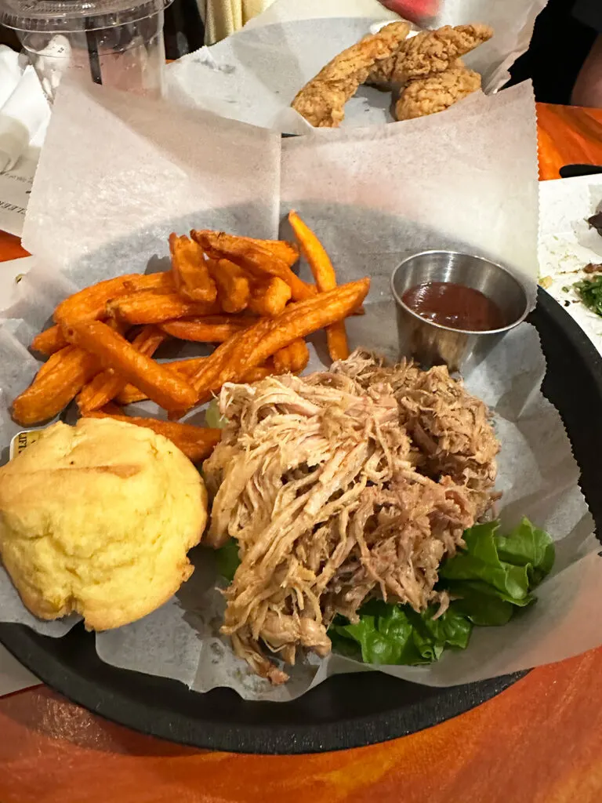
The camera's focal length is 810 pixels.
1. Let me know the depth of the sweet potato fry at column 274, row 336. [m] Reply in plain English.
Measured from the camera, the sweet potato fry at column 274, row 336 is 0.382 meters away.
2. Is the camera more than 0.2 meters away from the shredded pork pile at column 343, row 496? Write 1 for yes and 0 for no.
1
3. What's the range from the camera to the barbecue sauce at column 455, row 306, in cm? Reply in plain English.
Looking through the camera, the barbecue sauce at column 455, row 306 is about 39.9 centimeters away.
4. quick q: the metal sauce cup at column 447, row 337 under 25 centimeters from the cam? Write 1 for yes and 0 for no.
0
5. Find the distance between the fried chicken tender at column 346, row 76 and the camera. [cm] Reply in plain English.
The camera sees the fried chicken tender at column 346, row 76 at a depth of 59.7 centimeters.
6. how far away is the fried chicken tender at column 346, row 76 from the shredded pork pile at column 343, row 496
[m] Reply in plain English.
The actual distance between the shredded pork pile at column 343, row 496 and the fried chicken tender at column 346, row 76 is close to 0.400 meters.
